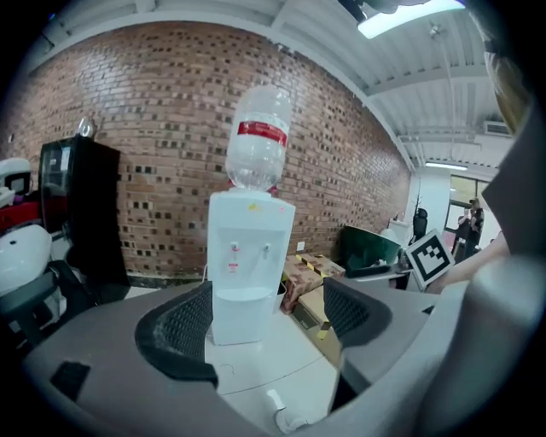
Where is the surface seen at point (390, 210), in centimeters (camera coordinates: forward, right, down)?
(232.9, 273.6, -15.3)

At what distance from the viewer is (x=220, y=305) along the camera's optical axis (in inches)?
18.07

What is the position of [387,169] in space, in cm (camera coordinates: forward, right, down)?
(188.9, 224.5, -91.8)

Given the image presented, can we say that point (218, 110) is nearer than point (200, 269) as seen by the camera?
Yes

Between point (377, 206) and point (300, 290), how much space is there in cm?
216.1

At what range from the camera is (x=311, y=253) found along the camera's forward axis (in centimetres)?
140.7

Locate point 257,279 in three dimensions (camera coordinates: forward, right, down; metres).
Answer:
(0.514, -0.059, 0.266)

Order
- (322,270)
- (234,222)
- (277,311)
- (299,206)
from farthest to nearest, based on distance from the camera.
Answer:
(299,206) > (322,270) > (277,311) > (234,222)

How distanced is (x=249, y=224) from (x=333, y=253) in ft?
5.188

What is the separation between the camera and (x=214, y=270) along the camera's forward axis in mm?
432

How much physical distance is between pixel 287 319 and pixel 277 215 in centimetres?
85.9

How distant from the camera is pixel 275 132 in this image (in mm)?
426

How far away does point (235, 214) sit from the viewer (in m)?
0.405

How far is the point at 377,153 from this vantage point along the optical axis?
161.7 centimetres

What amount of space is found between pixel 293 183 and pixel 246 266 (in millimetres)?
848

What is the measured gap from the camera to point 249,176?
0.464 meters

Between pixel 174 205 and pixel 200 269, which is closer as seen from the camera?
pixel 174 205

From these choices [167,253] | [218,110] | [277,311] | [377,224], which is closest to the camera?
[218,110]

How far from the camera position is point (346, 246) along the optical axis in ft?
4.686

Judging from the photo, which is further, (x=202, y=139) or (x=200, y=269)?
(x=200, y=269)

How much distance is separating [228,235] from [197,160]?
65.5 cm

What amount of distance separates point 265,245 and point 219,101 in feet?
3.315

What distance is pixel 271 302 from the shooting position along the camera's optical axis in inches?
21.30
